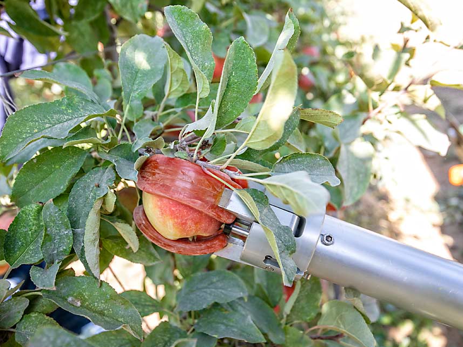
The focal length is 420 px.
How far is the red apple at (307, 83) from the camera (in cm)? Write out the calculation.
Endpoints: (306, 74), (306, 91)
Real size ≈ 4.9 cm
Size in pixels = 91 − 74 = 17 px
Depth = focal length × real size / size in pixels = 420 × 4.9 / 17 = 121.1 cm
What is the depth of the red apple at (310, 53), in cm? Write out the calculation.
Endpoints: (302, 52), (319, 52)
Real size ≈ 5.8 cm
Size in pixels = 319 − 302 = 17 px
Depth = focal length × real size / size in pixels = 420 × 5.8 / 17 = 143.3 cm
